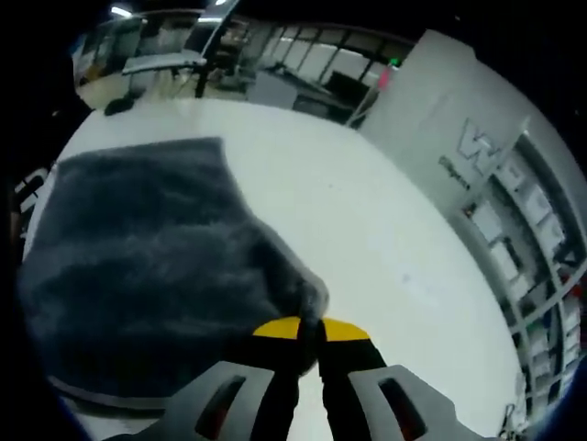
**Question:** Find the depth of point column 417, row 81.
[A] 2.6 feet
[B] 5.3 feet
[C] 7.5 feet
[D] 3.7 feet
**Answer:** B

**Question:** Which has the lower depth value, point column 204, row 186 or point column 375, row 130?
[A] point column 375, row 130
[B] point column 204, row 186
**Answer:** B

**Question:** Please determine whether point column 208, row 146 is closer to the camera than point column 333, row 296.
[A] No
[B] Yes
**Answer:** A

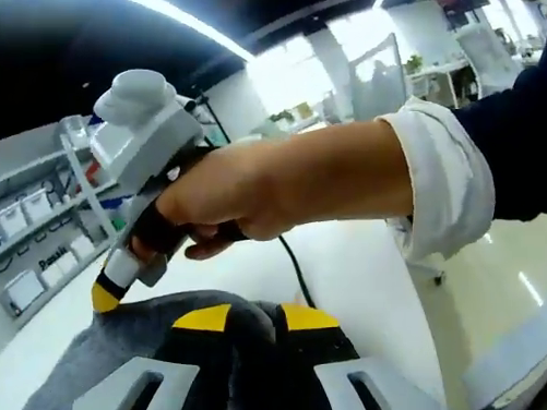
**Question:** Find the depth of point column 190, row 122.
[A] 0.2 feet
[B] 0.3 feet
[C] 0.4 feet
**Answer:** C

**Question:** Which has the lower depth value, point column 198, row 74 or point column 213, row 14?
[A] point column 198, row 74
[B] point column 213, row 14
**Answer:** B

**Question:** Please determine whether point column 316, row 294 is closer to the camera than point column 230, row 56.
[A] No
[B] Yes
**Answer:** B

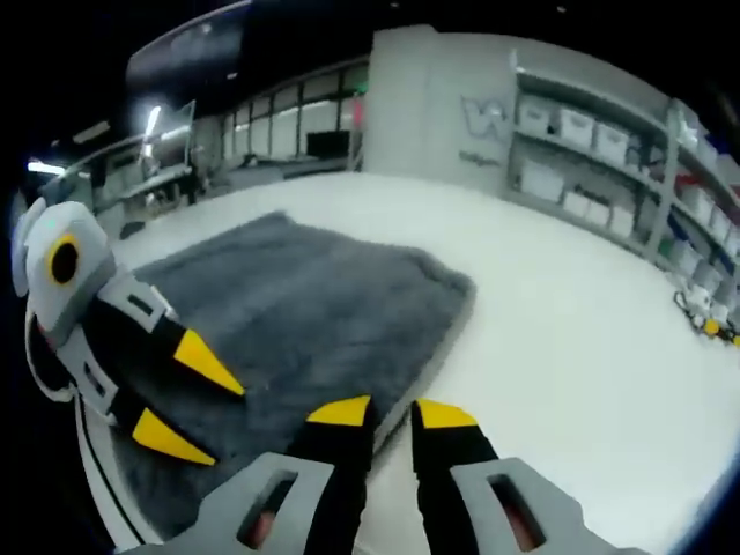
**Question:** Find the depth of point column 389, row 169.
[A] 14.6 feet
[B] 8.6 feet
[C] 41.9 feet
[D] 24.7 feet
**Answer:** B

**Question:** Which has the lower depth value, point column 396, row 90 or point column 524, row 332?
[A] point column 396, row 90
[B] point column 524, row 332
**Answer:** B

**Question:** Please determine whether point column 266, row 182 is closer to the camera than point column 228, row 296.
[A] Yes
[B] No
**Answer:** B

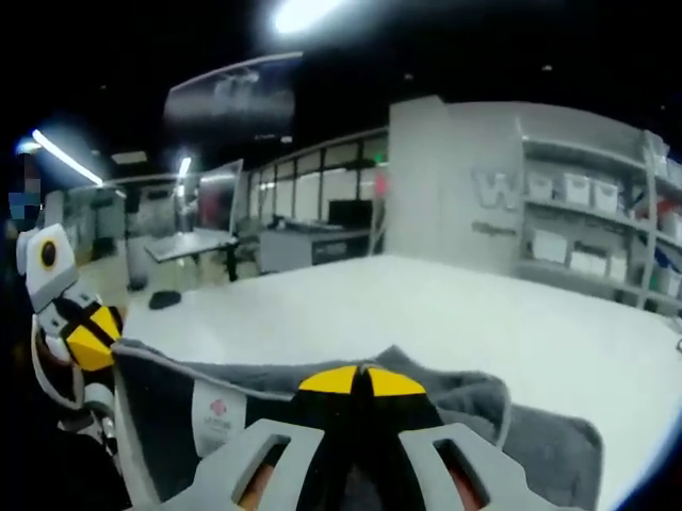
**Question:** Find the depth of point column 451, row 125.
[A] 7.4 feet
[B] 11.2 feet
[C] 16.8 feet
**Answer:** A

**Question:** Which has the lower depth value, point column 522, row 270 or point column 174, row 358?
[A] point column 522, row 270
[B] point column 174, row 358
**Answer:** B

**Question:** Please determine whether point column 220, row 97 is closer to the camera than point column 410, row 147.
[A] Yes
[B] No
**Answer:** A

